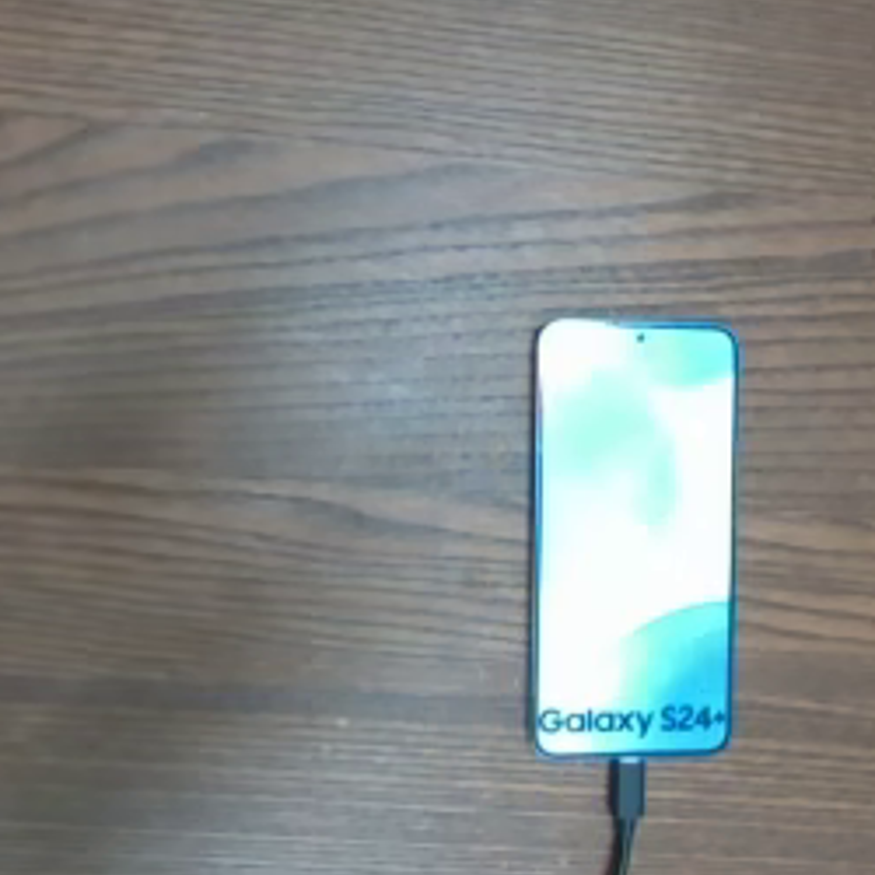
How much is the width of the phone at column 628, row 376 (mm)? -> 73 millimetres
